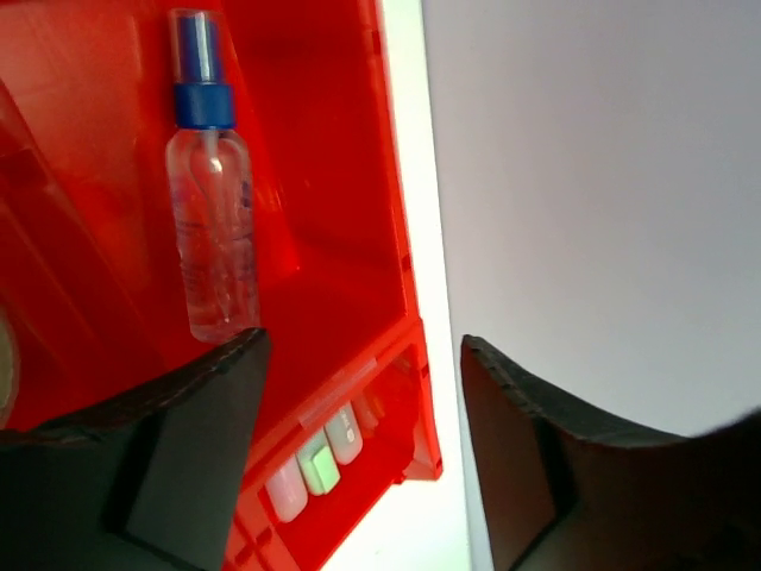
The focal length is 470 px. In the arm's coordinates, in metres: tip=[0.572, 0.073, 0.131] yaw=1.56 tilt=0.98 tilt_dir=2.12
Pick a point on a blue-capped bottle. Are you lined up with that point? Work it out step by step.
Blue-capped bottle: at (207, 155)
Going straight down, the gripper lands at: (223, 283)
Gap right in the picture ≈ 0.003 m
Gap up in the picture ≈ 0.050 m
Picture right, in the arm's axes = (cos(yaw), sin(yaw)) = (cos(1.56), sin(1.56)) = (0.011, 1.000)
Picture up, in the arm's axes = (-sin(yaw), cos(yaw)) = (-1.000, 0.011)
Move = gap right × picture right + gap up × picture up = 0.003 × (0.011, 1.000) + 0.050 × (-1.000, 0.011) = (-0.050, 0.004) m
Target = tip + move = (0.572, 0.073) + (-0.050, 0.004) = (0.522, 0.077) m
Distance to move = √((-0.050)² + 0.004²) = 0.050 m
Lined up (within 0.02 m)? 0.050 ≥ 0.02, so no
